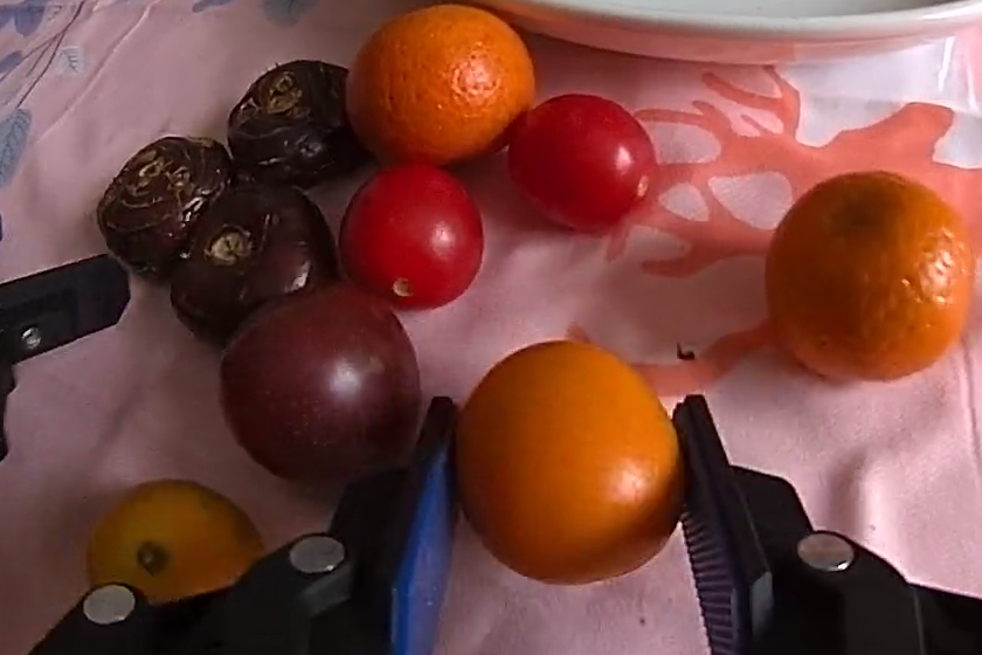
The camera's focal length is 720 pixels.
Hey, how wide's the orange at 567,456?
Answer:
~3.3 cm
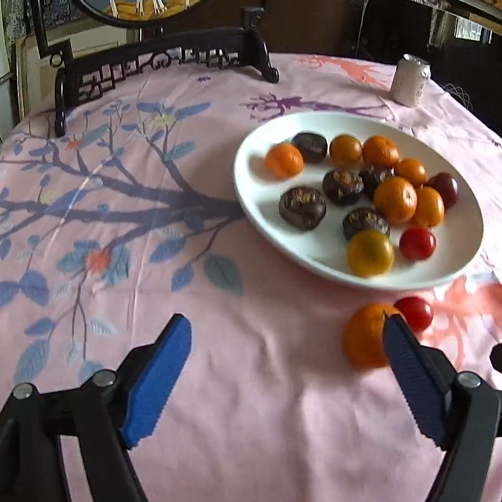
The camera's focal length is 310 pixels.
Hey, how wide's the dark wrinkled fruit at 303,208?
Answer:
~3.9 cm
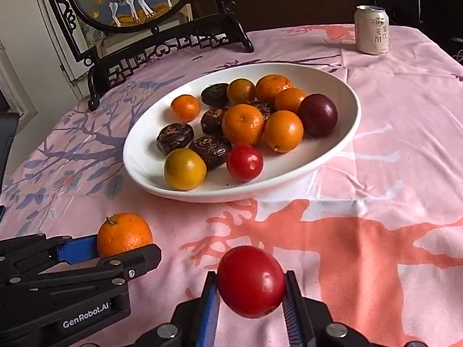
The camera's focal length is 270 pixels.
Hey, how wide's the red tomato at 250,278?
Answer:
~2.8 cm
